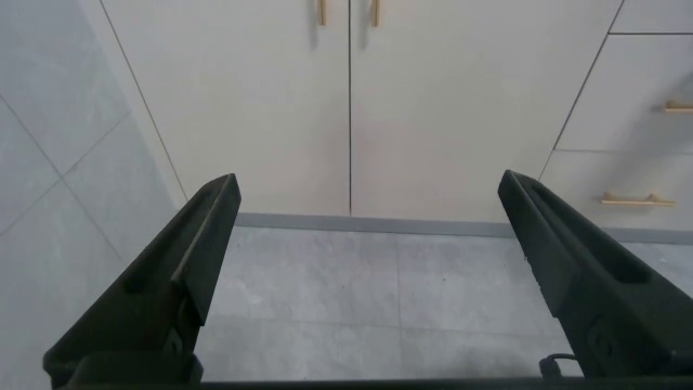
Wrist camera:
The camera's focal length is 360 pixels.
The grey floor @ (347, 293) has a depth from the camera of 86.0 cm.
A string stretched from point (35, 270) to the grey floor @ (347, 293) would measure 59.7 cm.
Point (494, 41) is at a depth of 56.7 cm.
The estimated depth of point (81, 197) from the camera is 59.9 cm.
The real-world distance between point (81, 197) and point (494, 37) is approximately 75.0 cm.
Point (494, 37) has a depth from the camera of 56.2 cm.
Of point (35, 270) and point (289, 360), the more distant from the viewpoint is point (289, 360).
